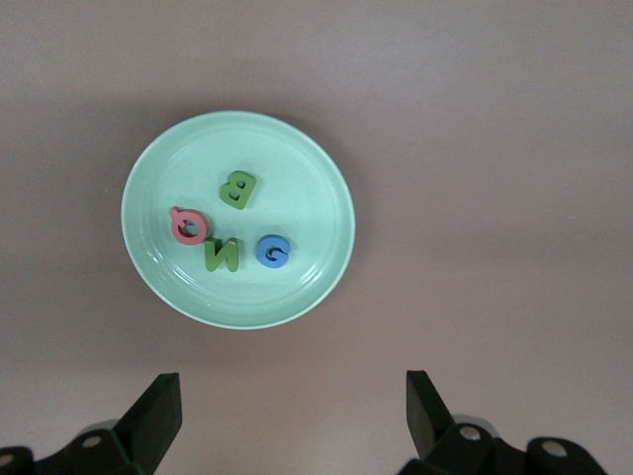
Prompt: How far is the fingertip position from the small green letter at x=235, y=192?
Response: I'd put it at 21.0 centimetres.

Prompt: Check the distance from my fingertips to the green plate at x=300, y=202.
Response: Something like 20.2 centimetres.

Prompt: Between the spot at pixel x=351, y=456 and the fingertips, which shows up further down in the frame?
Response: In the frame, the spot at pixel x=351, y=456 appears further down.

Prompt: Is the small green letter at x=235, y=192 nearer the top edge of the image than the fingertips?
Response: Yes.

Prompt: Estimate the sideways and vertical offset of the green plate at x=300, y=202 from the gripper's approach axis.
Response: You'd move 0.4 centimetres left and 7.1 centimetres up.

